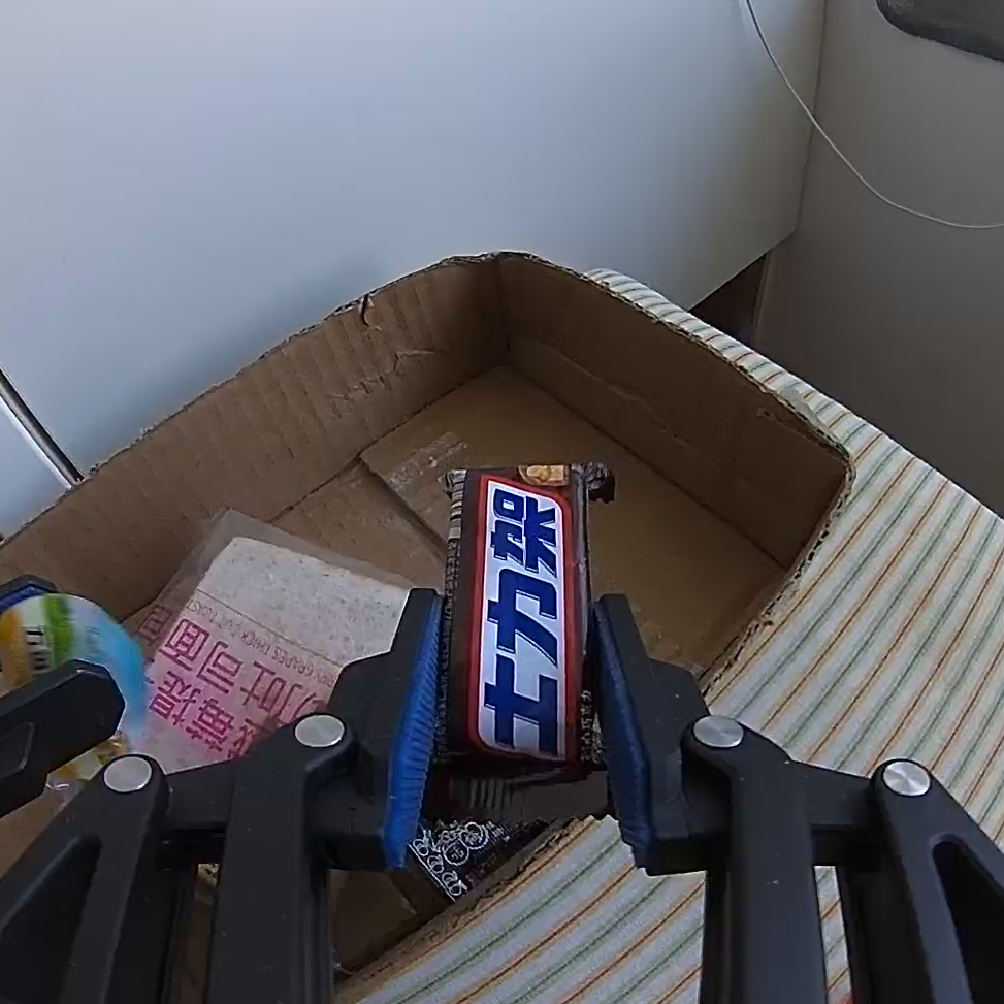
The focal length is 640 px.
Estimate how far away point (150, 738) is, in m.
0.136
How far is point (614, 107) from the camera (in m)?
0.318
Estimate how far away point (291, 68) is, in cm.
19.2
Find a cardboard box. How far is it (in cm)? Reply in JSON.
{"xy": [491, 359], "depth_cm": 27.2}
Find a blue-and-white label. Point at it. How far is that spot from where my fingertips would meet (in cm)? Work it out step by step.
Where the fingertips would meet: at (516, 625), depth ≈ 12.9 cm
Blue-and-white label: at (525, 648), depth ≈ 10.3 cm
Ahead = object depth − fingertip depth = 10.3 − 12.9 = -2.6 cm
Right of the fingertips ≈ 0.1 cm
Down from the fingertips ≈ -0.3 cm
Distance = √(ahead² + right² + down²) = √((-2.6)² + 0.1² + (-0.3)²) = 2.6 cm
